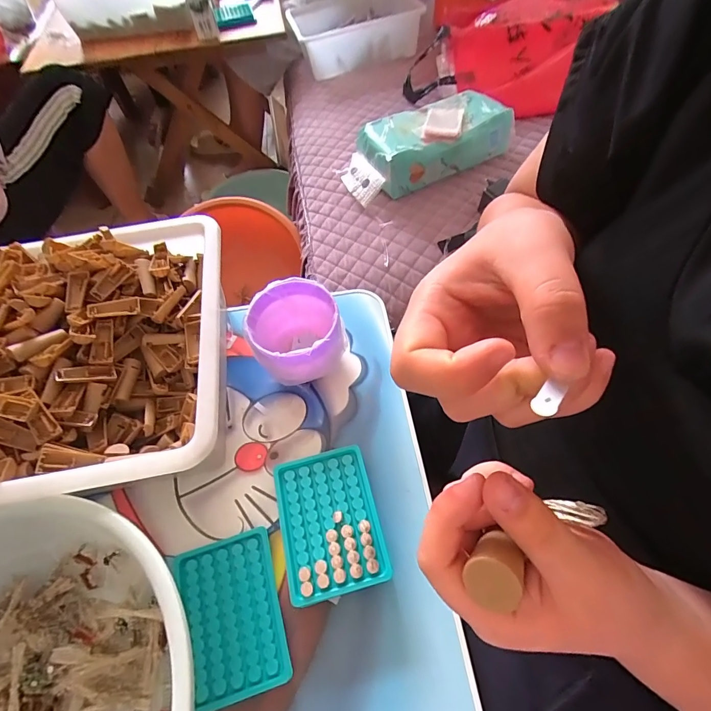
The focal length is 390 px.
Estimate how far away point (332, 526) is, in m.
0.378
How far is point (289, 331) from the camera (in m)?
0.437
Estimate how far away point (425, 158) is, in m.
0.725
